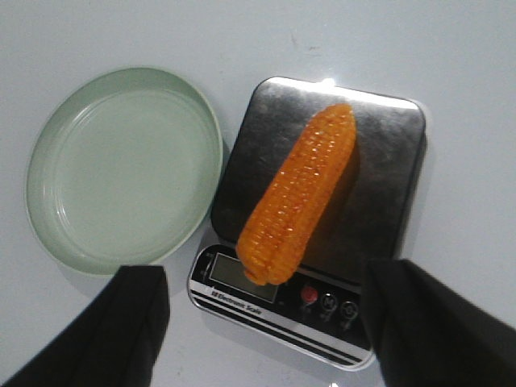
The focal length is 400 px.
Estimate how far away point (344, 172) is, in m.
0.290
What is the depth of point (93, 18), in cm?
45.4
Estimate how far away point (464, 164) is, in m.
0.306
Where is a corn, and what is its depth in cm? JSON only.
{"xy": [300, 194], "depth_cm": 25.5}
